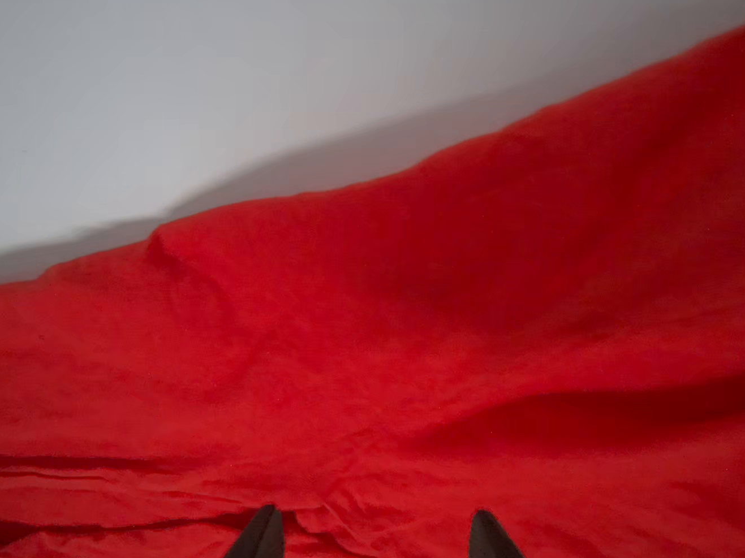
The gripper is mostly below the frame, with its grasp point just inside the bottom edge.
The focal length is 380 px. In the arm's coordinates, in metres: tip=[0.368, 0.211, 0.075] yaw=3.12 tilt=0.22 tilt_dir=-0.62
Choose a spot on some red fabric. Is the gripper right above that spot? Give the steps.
Red fabric: pixel (578, 330)
Going straight down, the gripper lands at: (394, 403)
Error right in the image ≈ 0.060 m
Error up in the image ≈ 0.035 m
Image right, in the arm's axes = (cos(yaw), sin(yaw)) = (cos(3.12), sin(3.12)) = (-1.000, 0.022)
Image up, in the arm's axes = (-sin(yaw), cos(yaw)) = (-0.022, -1.000)
Move = error right × image right + error up × image up = 0.060 × (-1.000, 0.022) + 0.035 × (-0.022, -1.000) = (-0.061, -0.034) m
Goal = tip + move = (0.368, 0.211) + (-0.061, -0.034) = (0.307, 0.177) m
Length of the move = √((-0.061)² + (-0.034)²) = 0.070 m
Lined up (within 0.02 m)? 0.070 ≥ 0.02, so no
